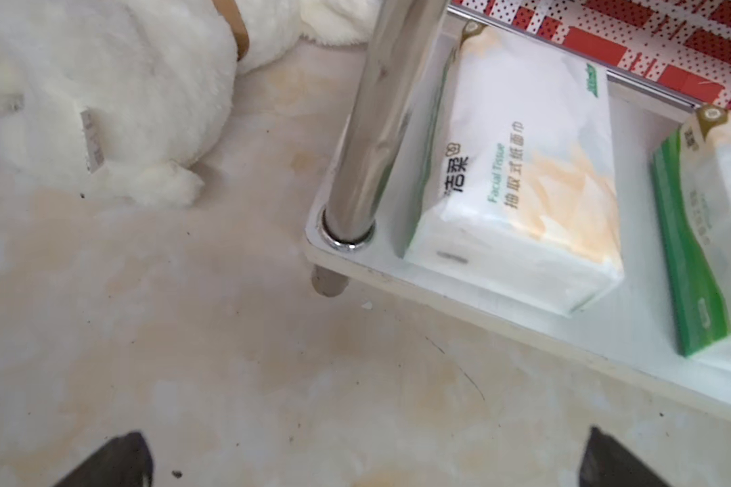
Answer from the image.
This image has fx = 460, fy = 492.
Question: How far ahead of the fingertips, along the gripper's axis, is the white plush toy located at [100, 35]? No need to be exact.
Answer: About 7 in along the axis.

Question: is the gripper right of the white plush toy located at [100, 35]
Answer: Yes

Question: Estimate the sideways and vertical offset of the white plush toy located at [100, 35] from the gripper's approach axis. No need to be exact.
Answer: Go 5 in to the left and 2 in up.

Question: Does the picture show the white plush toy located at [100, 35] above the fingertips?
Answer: Yes.

